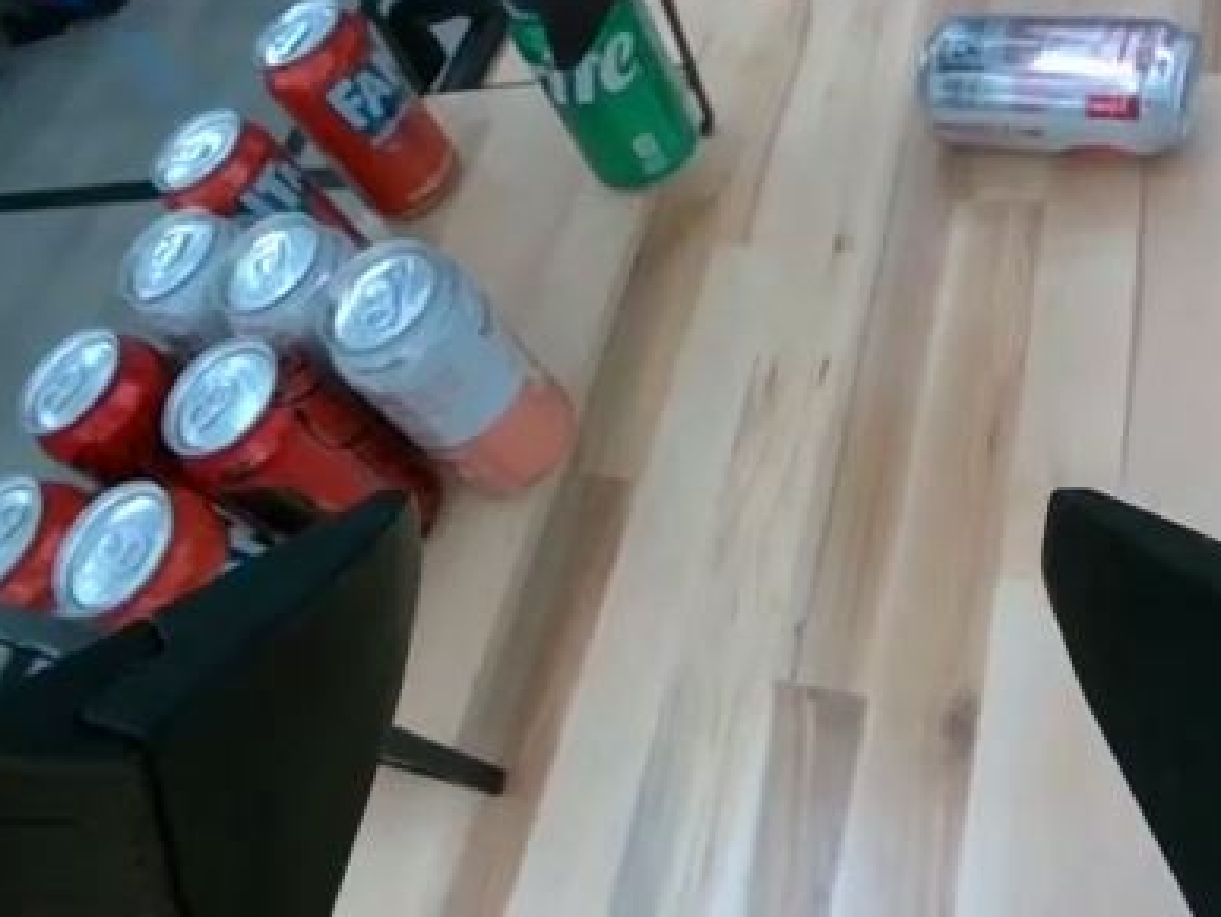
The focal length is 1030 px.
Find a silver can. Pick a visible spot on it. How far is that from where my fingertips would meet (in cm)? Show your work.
Where the fingertips would meet: at (735, 533), depth ≈ 11.0 cm
Silver can: at (1054, 83), depth ≈ 48.8 cm
Forward = object depth - fingertip depth = 48.8 - 11.0 = 37.8 cm
Right of the fingertips ≈ 18.8 cm
Down from the fingertips ≈ -14.8 cm
Straight-line distance = √(forward² + right² + down²) = √(37.8² + 18.8² + (-14.8)²) = 44.7 cm
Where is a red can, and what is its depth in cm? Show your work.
Position in the image: (346, 96)
Opposite edges: (282, 17), (442, 196)
Apparent size = √((442 - 282)² + (196 - 17)²) = 240 px
Real size ≈ 13.1 cm
Distance from the camera = focal length · real size / apparent size = 1030 · 13.1 / 240 = 56.2 cm
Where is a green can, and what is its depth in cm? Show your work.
Position in the image: (618, 93)
Opposite edges: (559, 110), (662, 55)
Apparent size = √((662 - 559)² + (110 - 55)²) = 117 px
Real size ≈ 6.0 cm
Distance from the camera = focal length · real size / apparent size = 1030 · 6.0 / 117 = 52.8 cm
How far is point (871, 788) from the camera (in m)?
0.401
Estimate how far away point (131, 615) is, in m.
0.378
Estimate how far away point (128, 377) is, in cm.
44.4
